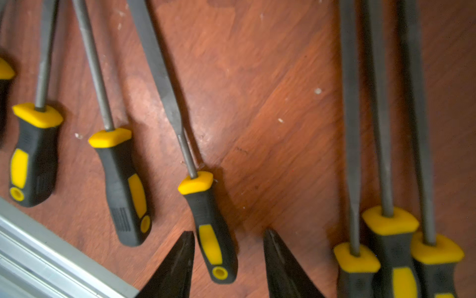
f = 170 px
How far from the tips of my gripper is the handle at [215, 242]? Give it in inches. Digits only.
0.6
